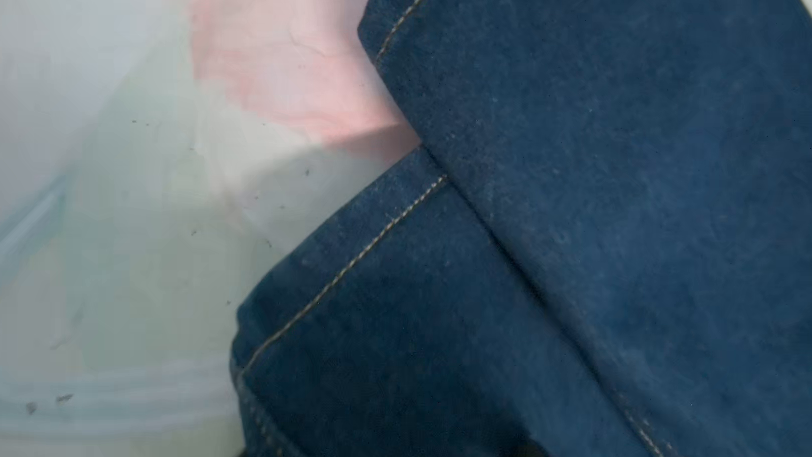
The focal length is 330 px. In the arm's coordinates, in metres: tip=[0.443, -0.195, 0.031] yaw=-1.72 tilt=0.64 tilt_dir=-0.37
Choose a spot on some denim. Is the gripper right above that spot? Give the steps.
Denim: at (598, 283)
Spot straight below the gripper: (375, 430)
Error right in the picture ≈ 0.061 m
Error up in the picture ≈ 0.045 m
Picture right, in the arm's axes = (cos(yaw), sin(yaw)) = (cos(-1.72), sin(-1.72)) = (-0.149, -0.989)
Picture up, in the arm's axes = (-sin(yaw), cos(yaw)) = (0.989, -0.149)
Move = error right * picture right + error up * picture up = 0.061 * (-0.149, -0.989) + 0.045 * (0.989, -0.149) = (0.035, -0.067) m
Goal = tip + move = (0.443, -0.195) + (0.035, -0.067) = (0.478, -0.262) m
Distance to move = sqrt(0.035^2 + (-0.067)^2) = 0.076 m
Lined up (within 0.02 m)? 0.076 >= 0.02, so no
